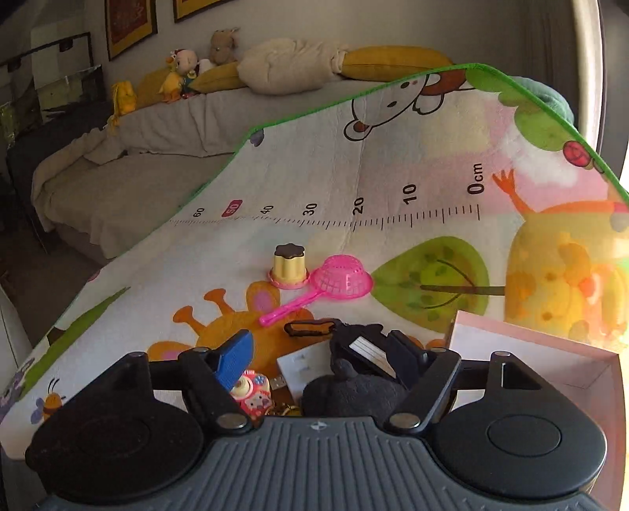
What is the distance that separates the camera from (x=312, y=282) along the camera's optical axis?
14.63 inches

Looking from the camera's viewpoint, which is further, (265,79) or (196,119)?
(196,119)

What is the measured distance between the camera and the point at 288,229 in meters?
0.504

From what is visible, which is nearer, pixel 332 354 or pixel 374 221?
pixel 332 354

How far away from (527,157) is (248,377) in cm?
41.3

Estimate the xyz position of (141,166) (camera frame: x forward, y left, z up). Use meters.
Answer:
(1.198, 0.878, 0.491)

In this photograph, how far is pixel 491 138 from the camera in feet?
1.056

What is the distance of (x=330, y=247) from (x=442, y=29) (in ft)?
3.320

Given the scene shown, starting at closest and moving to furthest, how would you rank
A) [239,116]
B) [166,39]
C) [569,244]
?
[569,244]
[239,116]
[166,39]

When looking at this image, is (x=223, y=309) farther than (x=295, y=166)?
No

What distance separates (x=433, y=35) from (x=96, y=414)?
1258 mm

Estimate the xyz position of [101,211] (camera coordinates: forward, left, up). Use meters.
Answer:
(0.883, 0.835, 0.209)

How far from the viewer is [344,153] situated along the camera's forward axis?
52.7 centimetres

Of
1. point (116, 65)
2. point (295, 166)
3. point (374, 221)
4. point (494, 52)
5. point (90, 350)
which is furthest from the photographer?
point (116, 65)

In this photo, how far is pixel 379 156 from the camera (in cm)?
46.2

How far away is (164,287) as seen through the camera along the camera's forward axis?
0.373 metres

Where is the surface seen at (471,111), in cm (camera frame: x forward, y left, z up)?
(34.9, -22.8, 23.1)

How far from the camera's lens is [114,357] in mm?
276

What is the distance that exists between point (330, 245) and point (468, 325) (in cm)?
26.8

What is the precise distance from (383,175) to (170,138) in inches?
52.66

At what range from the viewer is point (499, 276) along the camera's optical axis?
1.009 feet

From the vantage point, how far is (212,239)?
48.8cm

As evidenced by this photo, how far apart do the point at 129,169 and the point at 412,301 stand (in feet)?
4.799
